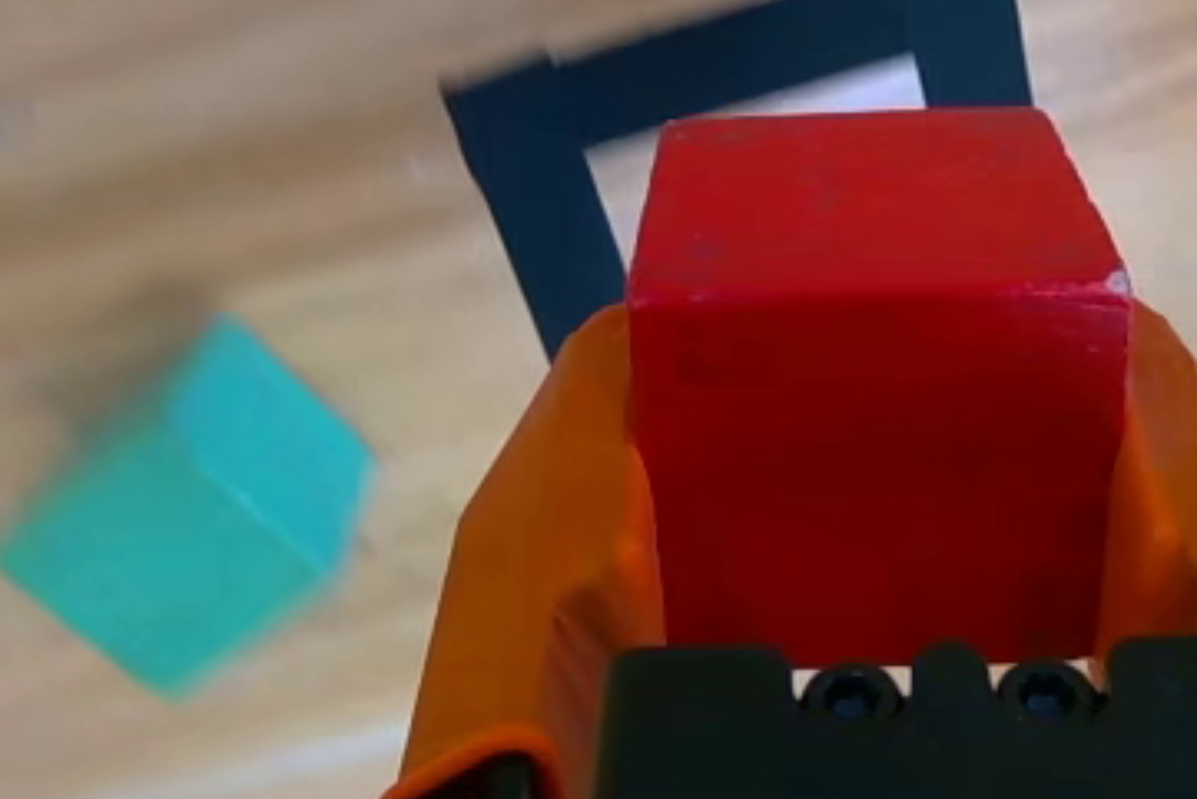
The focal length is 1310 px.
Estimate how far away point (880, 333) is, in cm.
10.4
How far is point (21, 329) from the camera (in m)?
0.24
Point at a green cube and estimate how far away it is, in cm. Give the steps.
Pixel: (197, 525)
Edges: (86, 634), (320, 400)
Span in pixels = √((320 − 86)² + (634 − 400)²) = 331 px
True span ≈ 5.5 cm
Depth = focal length × true span / span in pixels = 1310 × 5.5 / 331 = 21.8 cm
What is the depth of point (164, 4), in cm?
21.7
